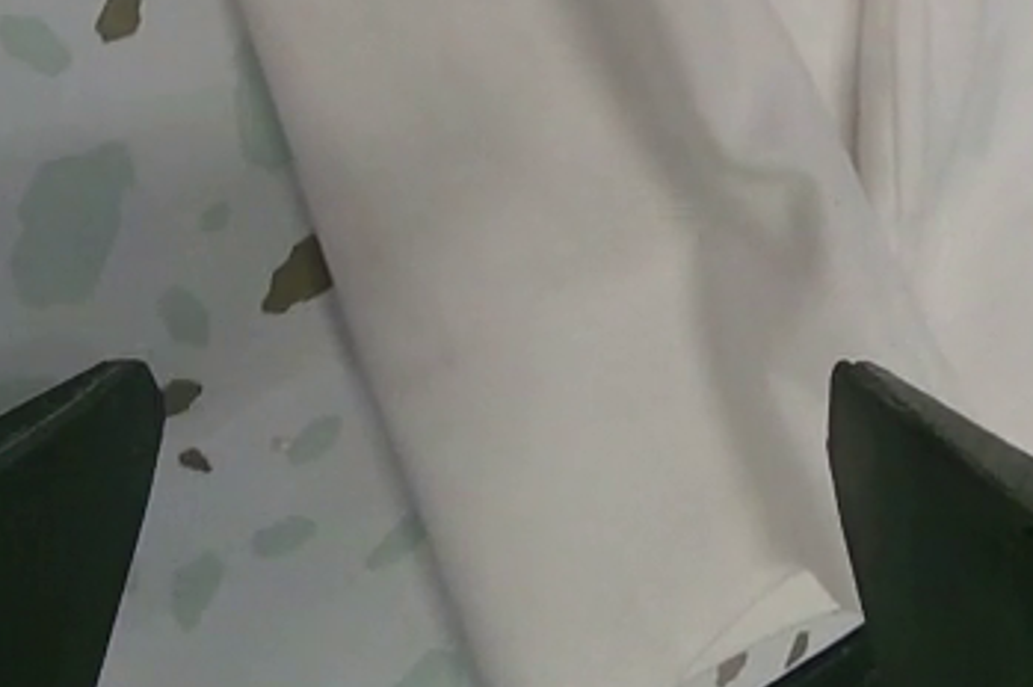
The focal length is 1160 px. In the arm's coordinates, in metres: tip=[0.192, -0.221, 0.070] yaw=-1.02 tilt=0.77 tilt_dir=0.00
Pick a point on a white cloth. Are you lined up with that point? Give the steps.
White cloth: pixel (569, 51)
Where the gripper would land if it went straight down: (339, 268)
Offset right in the image ≈ 0.045 m
Offset up in the image ≈ 0.036 m
Image right, in the arm's axes = (cos(yaw), sin(yaw)) = (cos(-1.02), sin(-1.02)) = (0.523, -0.852)
Image up, in the arm's axes = (-sin(yaw), cos(yaw)) = (0.852, 0.523)
Move = offset right × image right + offset up × image up = 0.045 × (0.523, -0.852) + 0.036 × (0.852, 0.523) = (0.054, -0.020) m
New position = tip + move = (0.192, -0.221) + (0.054, -0.020) = (0.246, -0.241) m
Distance to move = √(0.054² + (-0.020)²) = 0.058 m
Lined up (within 0.02 m)? 0.058 ≥ 0.02, so no
